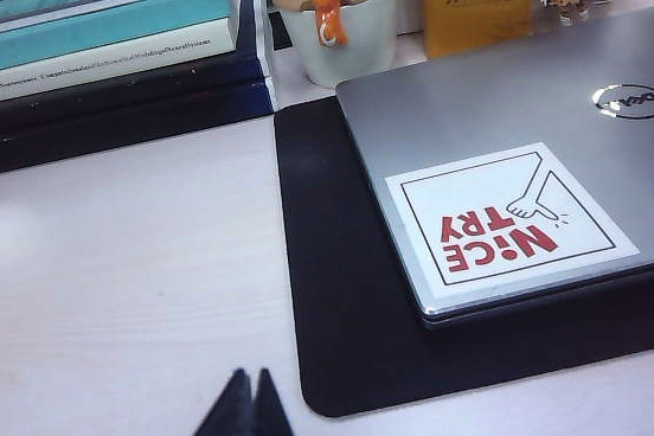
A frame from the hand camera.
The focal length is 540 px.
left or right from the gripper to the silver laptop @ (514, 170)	right
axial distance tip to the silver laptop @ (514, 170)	0.19 m
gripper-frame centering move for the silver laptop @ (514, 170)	right 0.12 m; down 0.07 m
